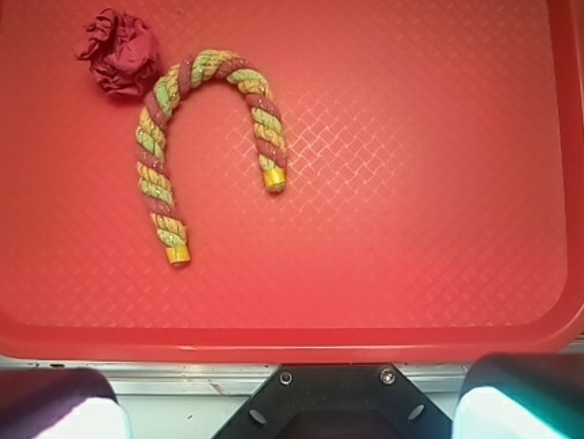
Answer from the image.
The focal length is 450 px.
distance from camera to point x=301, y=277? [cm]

approximately 28 centimetres

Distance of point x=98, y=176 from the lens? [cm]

approximately 28 centimetres

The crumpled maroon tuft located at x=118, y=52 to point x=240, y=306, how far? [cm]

approximately 17 centimetres

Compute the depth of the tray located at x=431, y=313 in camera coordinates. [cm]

approximately 27 centimetres

